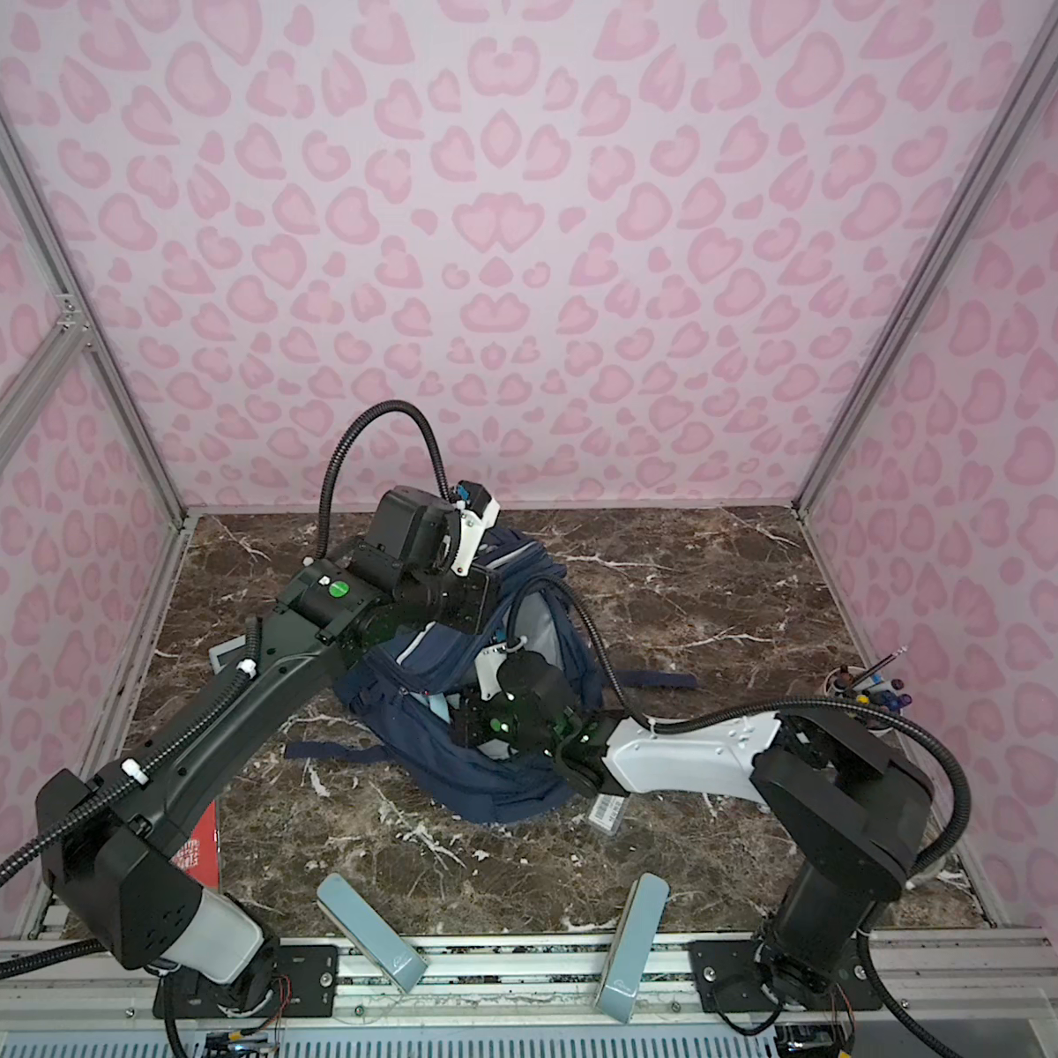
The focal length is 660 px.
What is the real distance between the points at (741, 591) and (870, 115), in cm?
66.6
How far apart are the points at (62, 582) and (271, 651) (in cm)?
62.7
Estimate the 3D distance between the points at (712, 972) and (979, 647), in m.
0.551
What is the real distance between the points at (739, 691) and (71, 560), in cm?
100.3
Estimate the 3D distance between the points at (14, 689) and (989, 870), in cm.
128.6
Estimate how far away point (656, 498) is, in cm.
126.4
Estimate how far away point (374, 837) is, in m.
0.857
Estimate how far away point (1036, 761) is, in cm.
79.4
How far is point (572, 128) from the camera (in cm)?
80.9
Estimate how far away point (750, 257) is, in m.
0.923
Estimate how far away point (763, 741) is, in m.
0.512
